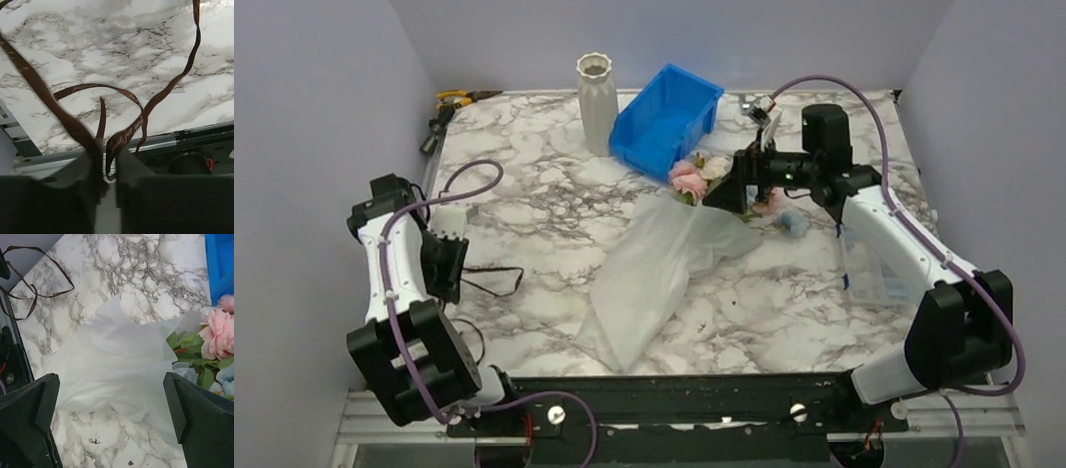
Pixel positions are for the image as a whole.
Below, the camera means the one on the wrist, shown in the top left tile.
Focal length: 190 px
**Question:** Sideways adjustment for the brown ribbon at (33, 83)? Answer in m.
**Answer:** 0.091 meters left or so.

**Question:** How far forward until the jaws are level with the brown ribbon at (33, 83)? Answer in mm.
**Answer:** I'd say 92 millimeters.

